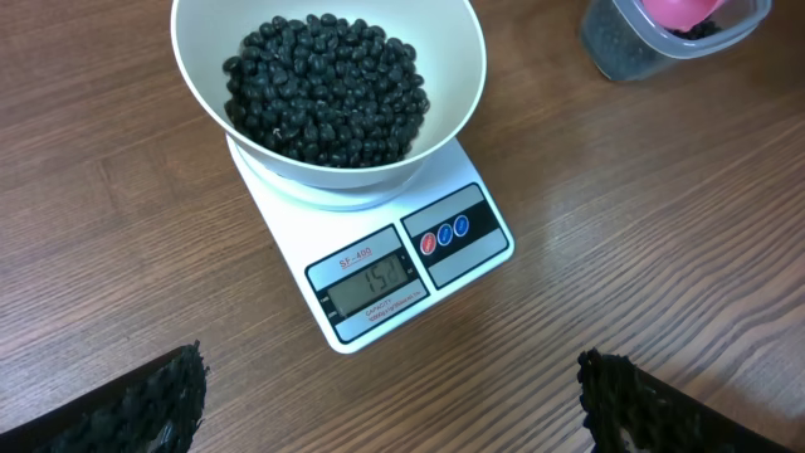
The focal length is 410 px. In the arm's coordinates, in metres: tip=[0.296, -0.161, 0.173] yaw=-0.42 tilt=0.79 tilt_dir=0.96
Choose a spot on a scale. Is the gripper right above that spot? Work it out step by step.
Scale: pixel (386, 244)
Spot straight below the gripper: (349, 364)
Offset right in the image ~ 0.020 m
Offset up in the image ~ 0.077 m
Image right, in the arm's axes = (cos(yaw), sin(yaw)) = (cos(-0.42), sin(-0.42)) = (0.913, -0.408)
Image up, in the arm's axes = (-sin(yaw), cos(yaw)) = (0.408, 0.913)
Move = offset right * image right + offset up * image up = 0.020 * (0.913, -0.408) + 0.077 * (0.408, 0.913) = (0.050, 0.062) m
Goal = tip + move = (0.296, -0.161) + (0.050, 0.062) = (0.346, -0.099) m
Length of the move = sqrt(0.050**2 + 0.062**2) = 0.080 m
Lined up (within 0.02 m)? 0.080 >= 0.02, so no
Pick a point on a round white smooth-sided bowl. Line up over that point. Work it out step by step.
Round white smooth-sided bowl: pixel (434, 24)
Spot straight below the gripper: (349, 364)
Offset right in the image ~ 0.041 m
Offset up in the image ~ 0.215 m
Image right, in the arm's axes = (cos(yaw), sin(yaw)) = (cos(-0.42), sin(-0.42)) = (0.913, -0.408)
Image up, in the arm's axes = (-sin(yaw), cos(yaw)) = (0.408, 0.913)
Move = offset right * image right + offset up * image up = 0.041 * (0.913, -0.408) + 0.215 * (0.408, 0.913) = (0.125, 0.180) m
Goal = tip + move = (0.296, -0.161) + (0.125, 0.180) = (0.421, 0.019) m
Length of the move = sqrt(0.125**2 + 0.180**2) = 0.219 m
Lined up before moving (within 0.02 m)? 0.219 >= 0.02, so no
